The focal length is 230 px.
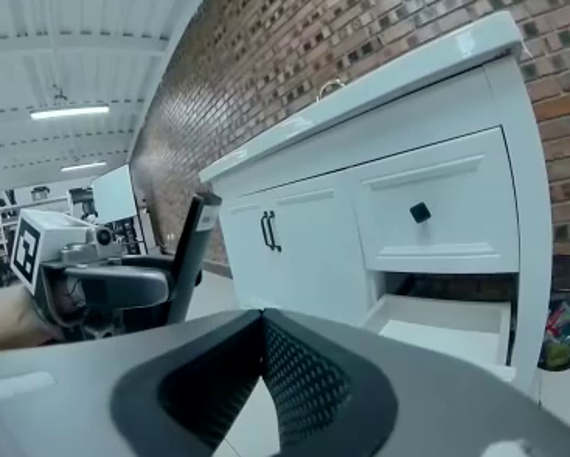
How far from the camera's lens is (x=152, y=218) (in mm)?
3916

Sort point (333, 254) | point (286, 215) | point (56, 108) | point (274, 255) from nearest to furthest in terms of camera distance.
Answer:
point (333, 254)
point (286, 215)
point (274, 255)
point (56, 108)

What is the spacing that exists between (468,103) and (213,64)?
6.299 ft

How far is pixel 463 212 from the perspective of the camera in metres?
0.337

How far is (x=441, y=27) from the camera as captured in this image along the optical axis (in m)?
0.537

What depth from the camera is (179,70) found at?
2065 millimetres

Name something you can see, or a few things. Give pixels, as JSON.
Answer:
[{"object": "bin", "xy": [563, 314]}]

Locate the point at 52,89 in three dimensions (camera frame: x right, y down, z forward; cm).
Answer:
(-338.9, -193.1, 208.2)

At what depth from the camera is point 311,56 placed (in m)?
0.936

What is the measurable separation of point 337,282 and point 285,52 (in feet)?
3.826

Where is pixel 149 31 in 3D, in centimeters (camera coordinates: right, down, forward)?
(-161.1, -235.0, 196.2)

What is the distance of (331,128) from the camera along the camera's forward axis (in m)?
0.472

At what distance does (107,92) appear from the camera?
2710 mm

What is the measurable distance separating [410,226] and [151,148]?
3.975m

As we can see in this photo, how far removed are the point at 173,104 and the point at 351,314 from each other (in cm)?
284.6

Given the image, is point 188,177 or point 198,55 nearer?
point 198,55

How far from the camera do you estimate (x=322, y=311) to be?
64.5 centimetres

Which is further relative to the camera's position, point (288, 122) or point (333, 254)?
point (333, 254)
